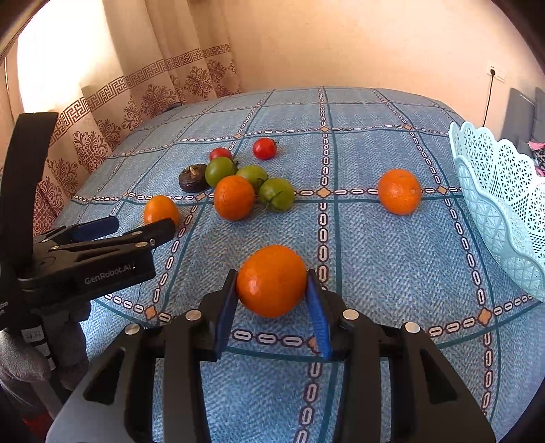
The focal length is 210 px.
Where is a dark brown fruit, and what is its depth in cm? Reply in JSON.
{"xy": [193, 177], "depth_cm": 20.8}
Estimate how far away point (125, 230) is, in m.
0.199
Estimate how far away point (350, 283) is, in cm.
12.8
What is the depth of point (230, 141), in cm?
28.6
